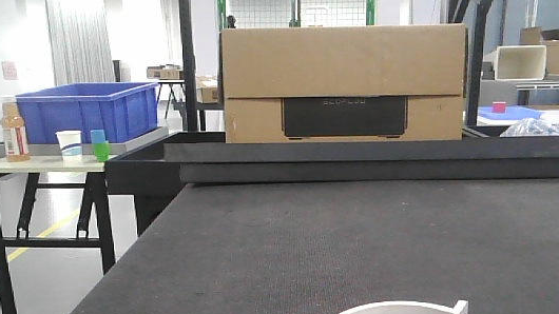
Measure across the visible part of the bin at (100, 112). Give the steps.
Physical span ≈ 46.3 cm
Edge pixels: (21, 114), (156, 112)
Apparent span = √((156 − 21)² + (114 − 112)²) = 135 px
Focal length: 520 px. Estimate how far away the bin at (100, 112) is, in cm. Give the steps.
Distance = focal length × physical span ÷ apparent span = 520 × 46.3 ÷ 135 = 178.3 cm
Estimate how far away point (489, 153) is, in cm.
101.8
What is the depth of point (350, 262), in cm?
63.1
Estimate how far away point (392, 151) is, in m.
1.03
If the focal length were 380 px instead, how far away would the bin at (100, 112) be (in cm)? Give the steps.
Distance = focal length × physical span ÷ apparent span = 380 × 46.3 ÷ 135 = 130.3 cm
